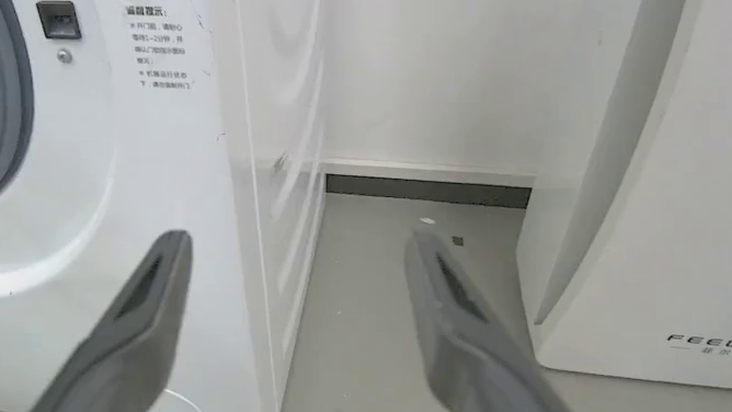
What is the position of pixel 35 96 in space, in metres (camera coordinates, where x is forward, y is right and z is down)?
(0.331, -0.219, -0.073)

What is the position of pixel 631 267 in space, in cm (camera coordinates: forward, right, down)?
(56.2, 25.5, 6.0)

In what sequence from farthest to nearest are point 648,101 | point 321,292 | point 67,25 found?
point 321,292
point 648,101
point 67,25

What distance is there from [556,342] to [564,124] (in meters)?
0.25

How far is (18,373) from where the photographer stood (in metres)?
0.51

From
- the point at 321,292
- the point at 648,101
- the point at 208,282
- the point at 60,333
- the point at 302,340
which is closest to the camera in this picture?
the point at 208,282

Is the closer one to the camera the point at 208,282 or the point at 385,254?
the point at 208,282

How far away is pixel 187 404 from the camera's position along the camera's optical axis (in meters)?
0.50

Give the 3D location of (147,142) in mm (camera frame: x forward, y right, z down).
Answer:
(319, -135, -40)

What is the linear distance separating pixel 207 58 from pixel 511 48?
59.8 cm

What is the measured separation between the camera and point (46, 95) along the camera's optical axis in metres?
0.33

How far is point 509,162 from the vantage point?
0.90 meters

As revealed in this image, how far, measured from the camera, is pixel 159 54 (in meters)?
0.28

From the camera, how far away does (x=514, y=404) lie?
0.253 ft

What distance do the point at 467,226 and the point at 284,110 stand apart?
0.50 metres

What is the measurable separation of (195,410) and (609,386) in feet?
1.62

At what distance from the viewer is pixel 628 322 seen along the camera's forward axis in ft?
2.02

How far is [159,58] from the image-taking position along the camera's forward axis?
0.29m

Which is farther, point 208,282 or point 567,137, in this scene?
point 567,137

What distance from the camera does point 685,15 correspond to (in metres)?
0.42

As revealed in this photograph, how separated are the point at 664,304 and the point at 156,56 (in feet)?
1.80

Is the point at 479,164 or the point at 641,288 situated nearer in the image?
the point at 641,288

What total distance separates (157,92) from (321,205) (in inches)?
23.12
